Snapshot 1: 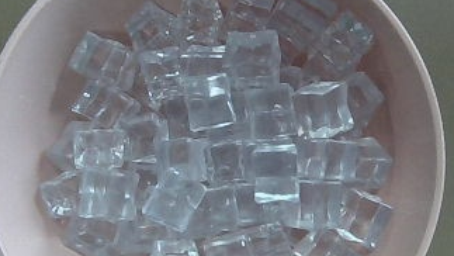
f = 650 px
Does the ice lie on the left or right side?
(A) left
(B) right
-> (B) right
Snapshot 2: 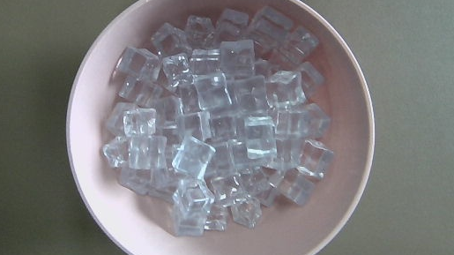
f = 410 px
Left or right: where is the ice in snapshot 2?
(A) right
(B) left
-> (B) left
